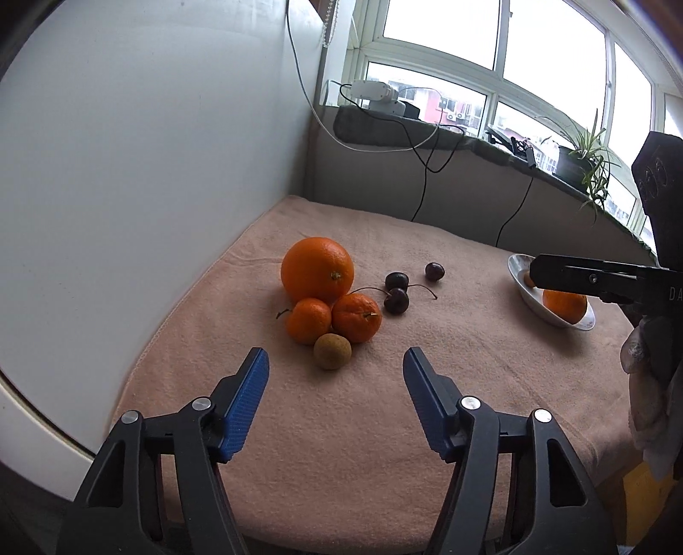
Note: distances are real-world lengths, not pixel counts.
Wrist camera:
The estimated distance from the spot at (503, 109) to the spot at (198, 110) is one hundred forty-eight centimetres.
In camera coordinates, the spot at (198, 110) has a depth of sixteen centimetres.
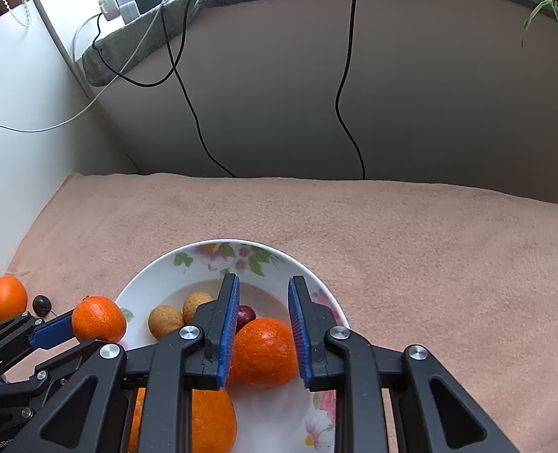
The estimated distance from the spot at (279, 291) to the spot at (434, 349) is eleven centimetres.
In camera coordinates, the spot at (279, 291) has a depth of sixteen centimetres.
